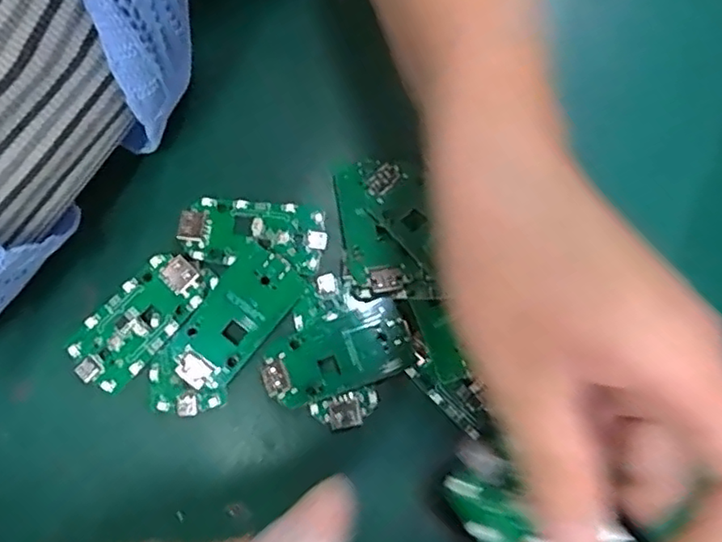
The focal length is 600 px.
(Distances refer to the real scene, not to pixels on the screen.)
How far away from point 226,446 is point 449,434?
3.69 inches

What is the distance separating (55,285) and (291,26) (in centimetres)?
17.1

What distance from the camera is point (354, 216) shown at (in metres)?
0.267

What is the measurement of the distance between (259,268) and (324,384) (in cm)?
5.7

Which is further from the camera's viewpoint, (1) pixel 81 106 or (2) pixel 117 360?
(2) pixel 117 360

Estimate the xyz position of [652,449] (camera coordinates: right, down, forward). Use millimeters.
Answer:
(81, 50, 168)

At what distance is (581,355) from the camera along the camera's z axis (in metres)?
0.147

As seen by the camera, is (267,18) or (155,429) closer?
(155,429)

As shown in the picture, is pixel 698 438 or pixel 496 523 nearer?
pixel 698 438

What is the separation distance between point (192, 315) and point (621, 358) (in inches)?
6.86

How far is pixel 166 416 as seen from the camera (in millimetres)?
254

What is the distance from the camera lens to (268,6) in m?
0.318

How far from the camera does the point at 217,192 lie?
0.274m

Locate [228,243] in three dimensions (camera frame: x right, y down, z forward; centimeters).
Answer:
(-5.8, -1.2, 26.7)

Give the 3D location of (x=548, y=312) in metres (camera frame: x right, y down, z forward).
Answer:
(0.047, 0.010, 0.150)

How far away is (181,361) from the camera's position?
25.5 cm

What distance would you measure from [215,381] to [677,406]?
0.574 ft

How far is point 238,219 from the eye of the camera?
270mm

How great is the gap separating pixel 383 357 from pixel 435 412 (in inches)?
1.27

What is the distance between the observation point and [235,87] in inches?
12.24

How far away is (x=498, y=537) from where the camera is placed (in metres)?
0.175

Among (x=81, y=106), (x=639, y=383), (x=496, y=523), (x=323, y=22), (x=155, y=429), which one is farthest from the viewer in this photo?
(x=323, y=22)

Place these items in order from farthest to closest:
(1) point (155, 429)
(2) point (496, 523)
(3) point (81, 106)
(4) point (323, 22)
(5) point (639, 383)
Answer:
1. (4) point (323, 22)
2. (1) point (155, 429)
3. (3) point (81, 106)
4. (2) point (496, 523)
5. (5) point (639, 383)
